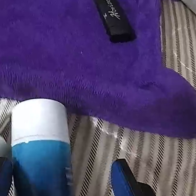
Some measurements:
Input: What's the depth of the blue-and-white bottle located at 41,164 in this frame? Give it in millimetres.
Output: Approx. 109mm.
Input: If you measured straight from the blue-and-white bottle located at 41,164 to pixel 91,0 with a ruler, what would you get? Give it in millimetres.
Output: Approx. 183mm.
Input: For pixel 34,4 and pixel 114,169, how much farther from the camera is the first? Give it in millimetres.
Output: Approx. 100mm.
Input: Is pixel 91,0 at a shallower depth than pixel 167,144? Return a boolean.
Output: False
Input: Estimate the true distance between pixel 34,4 and pixel 167,144. Give it in millimetres.
Output: Approx. 185mm.
Input: For pixel 90,122 and pixel 95,78, which is farther from the camera?
Output: Pixel 90,122.
